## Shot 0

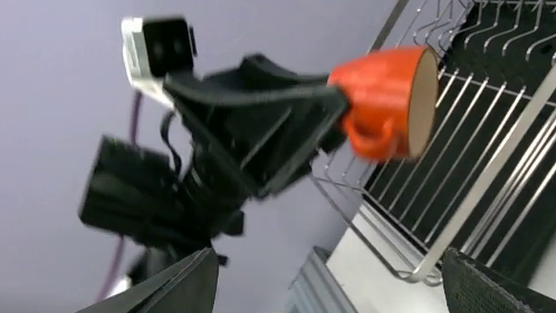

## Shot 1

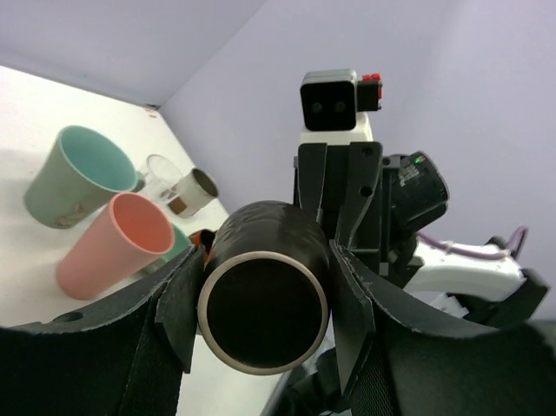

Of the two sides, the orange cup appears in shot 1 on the left.
